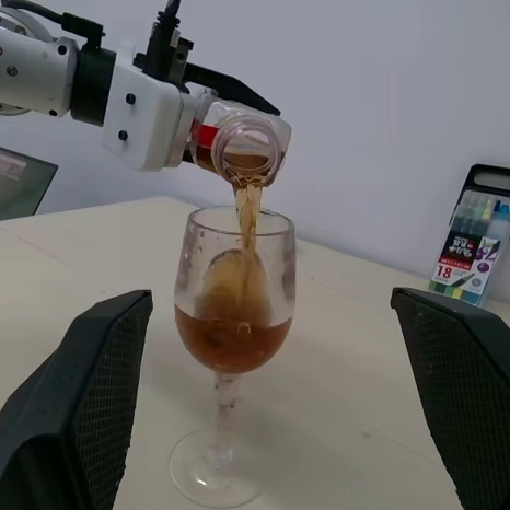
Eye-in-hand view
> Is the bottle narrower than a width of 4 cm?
No
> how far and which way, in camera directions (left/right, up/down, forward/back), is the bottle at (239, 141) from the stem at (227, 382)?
Right by 0.7 cm, then up by 13.9 cm, then back by 2.3 cm
